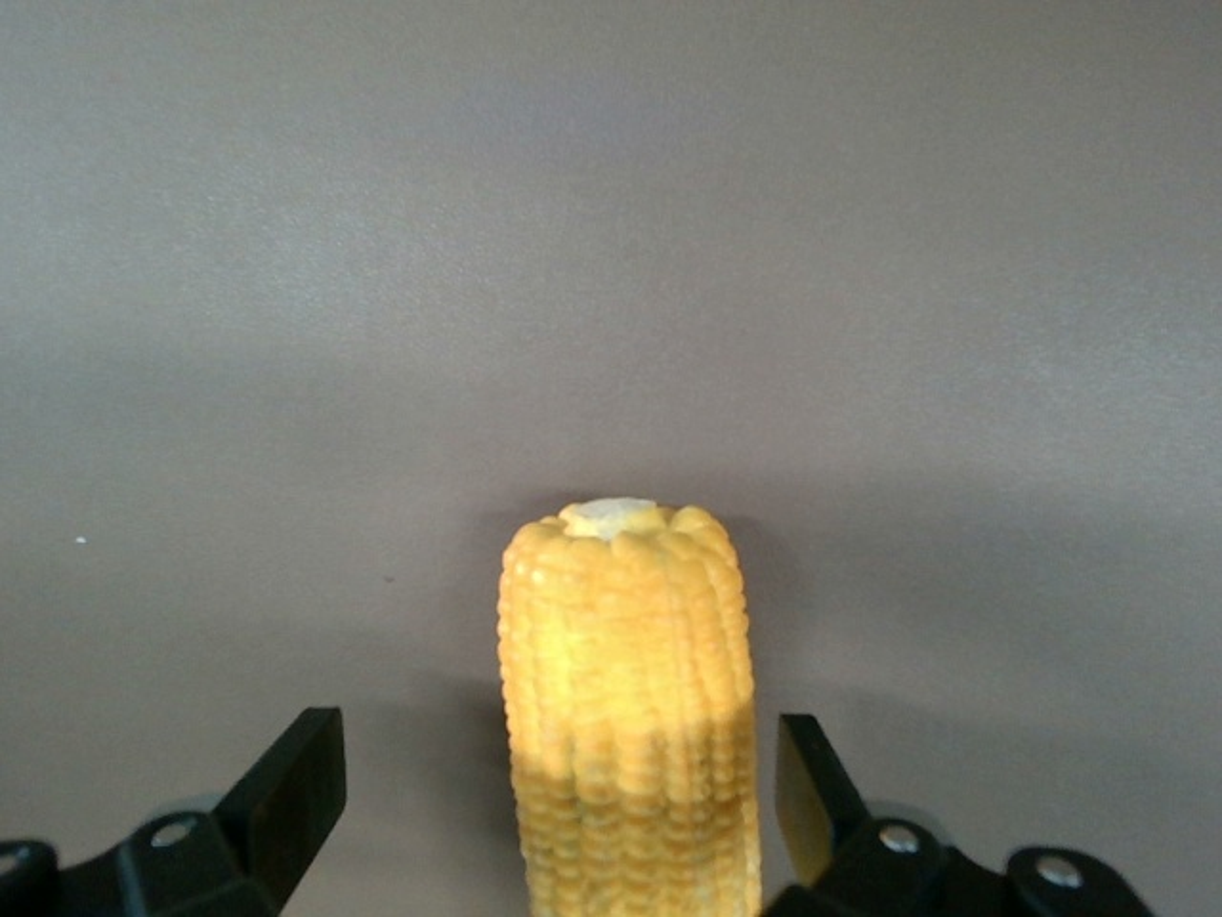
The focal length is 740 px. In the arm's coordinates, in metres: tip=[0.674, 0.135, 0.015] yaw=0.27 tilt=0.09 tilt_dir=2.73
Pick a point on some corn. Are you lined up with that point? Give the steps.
Corn: at (625, 707)
Where the gripper would land: (567, 730)
Gap right in the picture ≈ 0.014 m
Gap up in the picture ≈ 0.016 m
Picture right, in the arm's axes = (cos(yaw), sin(yaw)) = (cos(0.27), sin(0.27)) = (0.964, 0.267)
Picture up, in the arm's axes = (-sin(yaw), cos(yaw)) = (-0.267, 0.964)
Move = gap right * picture right + gap up * picture up = 0.014 * (0.964, 0.267) + 0.016 * (-0.267, 0.964) = (0.009, 0.019) m
New position = tip + move = (0.674, 0.135) + (0.009, 0.019) = (0.683, 0.154) m
Length of the move = sqrt(0.009^2 + 0.019^2) = 0.021 m
Lined up (within 0.02 m)? 0.021 >= 0.02, so no
